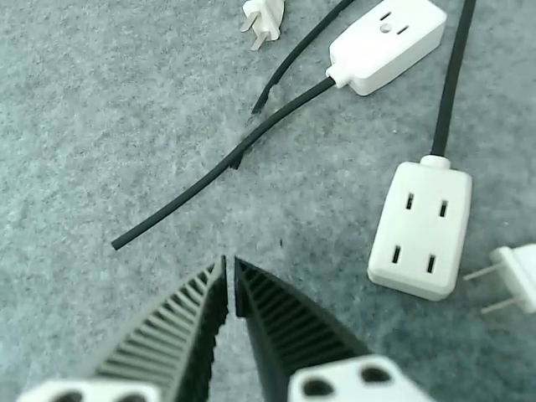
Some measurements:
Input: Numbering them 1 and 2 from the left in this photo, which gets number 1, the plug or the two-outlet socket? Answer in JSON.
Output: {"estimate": "the two-outlet socket"}
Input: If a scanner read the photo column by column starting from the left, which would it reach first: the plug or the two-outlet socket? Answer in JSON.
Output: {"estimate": "the two-outlet socket"}
